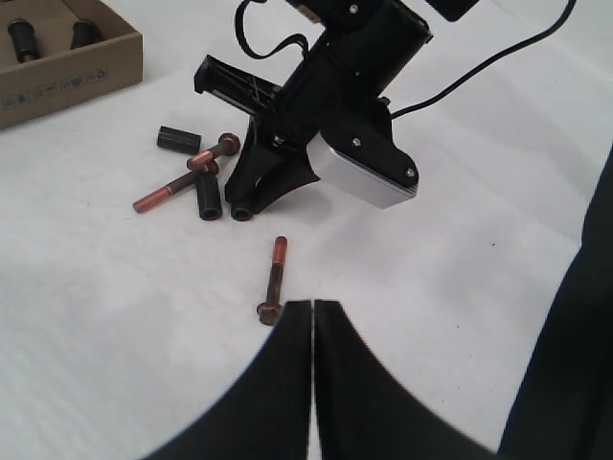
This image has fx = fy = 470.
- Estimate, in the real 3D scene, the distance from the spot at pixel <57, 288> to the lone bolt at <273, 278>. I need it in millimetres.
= 149
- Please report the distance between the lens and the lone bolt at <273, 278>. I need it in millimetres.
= 363
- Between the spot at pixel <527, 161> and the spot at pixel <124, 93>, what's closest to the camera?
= spot at pixel <124, 93>
